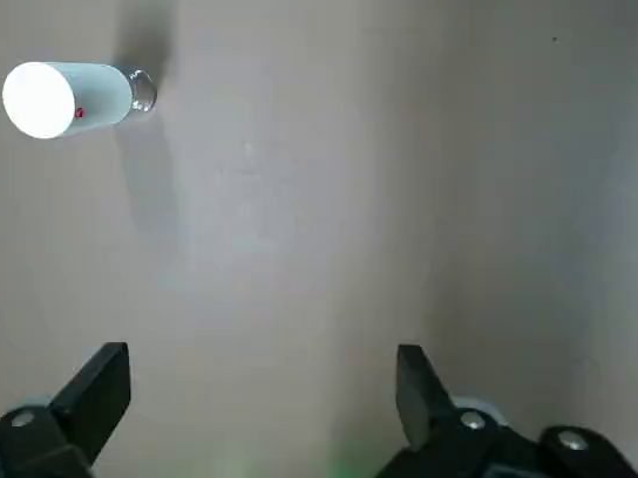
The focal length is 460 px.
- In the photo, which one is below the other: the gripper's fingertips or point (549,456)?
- Point (549,456)
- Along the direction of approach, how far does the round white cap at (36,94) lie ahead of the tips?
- 20.6cm
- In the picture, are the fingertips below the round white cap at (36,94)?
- Yes
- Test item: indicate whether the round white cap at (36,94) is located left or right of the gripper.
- Left
